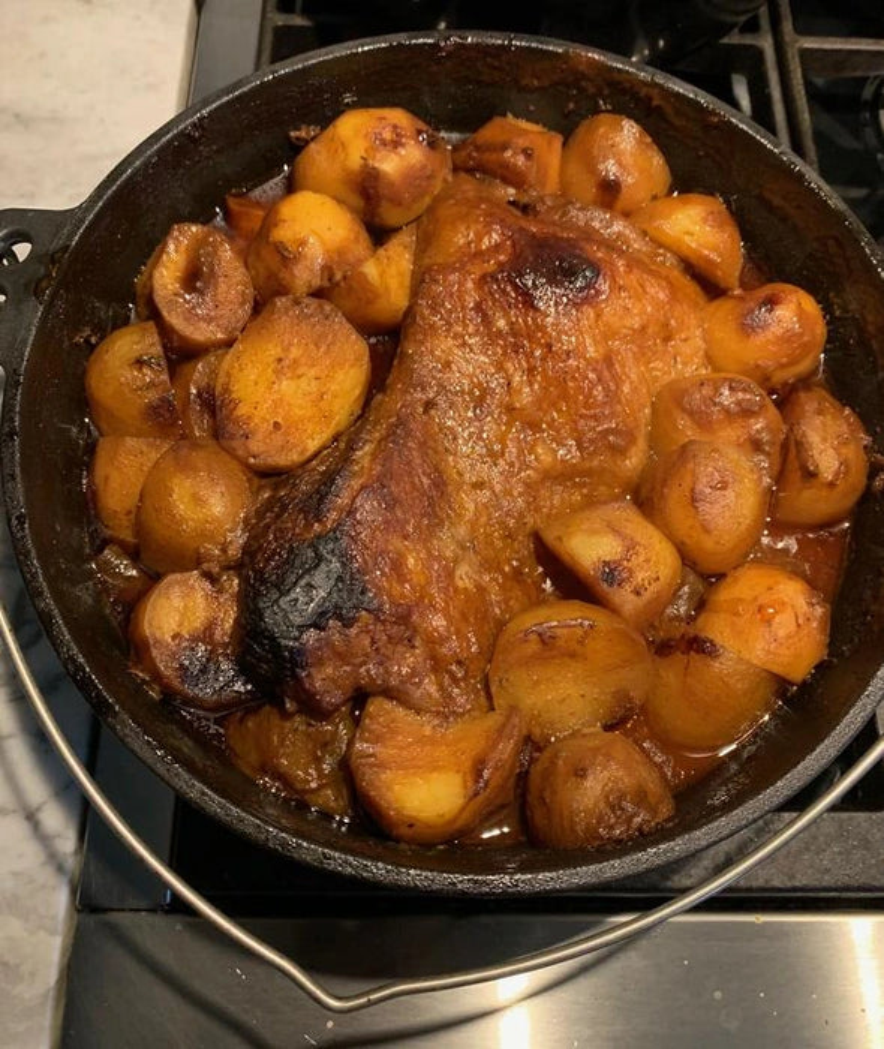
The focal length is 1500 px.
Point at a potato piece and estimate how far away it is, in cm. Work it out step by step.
Position in the image: (433, 769)
Endpoints: (351, 771), (517, 768)
Apparent size = sqrt((517 - 351)^2 + (771 - 768)^2) = 166 px
Physical size ≈ 5.6 cm
Distance = focal length * physical size / apparent size = 1500 * 5.6 / 166 = 50.6 cm
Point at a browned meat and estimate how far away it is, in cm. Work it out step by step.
Position in the image: (469, 451)
Endpoints: (303, 699), (622, 222)
Apparent size = sqrt((622 - 303)^2 + (699 - 222)^2) = 574 px
Physical size ≈ 20.9 cm
Distance = focal length * physical size / apparent size = 1500 * 20.9 / 574 = 54.6 cm
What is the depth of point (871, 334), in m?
0.600
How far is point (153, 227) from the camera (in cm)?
61.2
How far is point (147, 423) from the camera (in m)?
0.569
